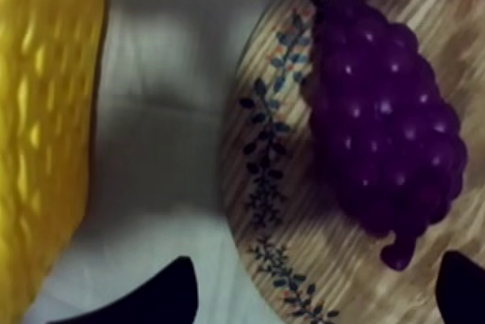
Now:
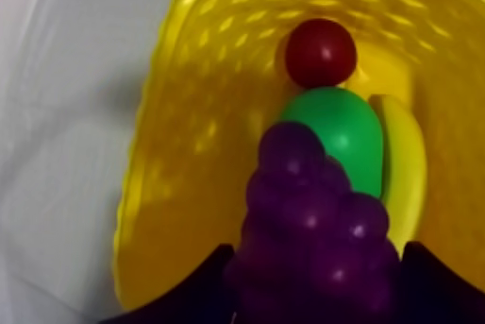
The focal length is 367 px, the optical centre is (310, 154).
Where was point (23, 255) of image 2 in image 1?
out of view
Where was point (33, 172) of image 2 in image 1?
out of view
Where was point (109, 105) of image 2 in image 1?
out of view
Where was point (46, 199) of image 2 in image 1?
out of view
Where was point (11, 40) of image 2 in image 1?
out of view
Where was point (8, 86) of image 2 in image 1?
out of view
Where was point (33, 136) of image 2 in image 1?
out of view
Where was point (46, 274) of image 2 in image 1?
out of view
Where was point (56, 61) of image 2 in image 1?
out of view
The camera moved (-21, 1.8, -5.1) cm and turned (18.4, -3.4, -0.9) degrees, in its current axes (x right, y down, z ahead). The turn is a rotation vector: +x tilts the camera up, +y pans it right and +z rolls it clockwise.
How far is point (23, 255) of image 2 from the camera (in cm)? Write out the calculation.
Same point in image 1: out of view, so can't triangulate
Depth by eye ~ 29.9 cm
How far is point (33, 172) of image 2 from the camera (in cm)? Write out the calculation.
Same point in image 1: out of view, so can't triangulate
Depth by eye ~ 30.1 cm
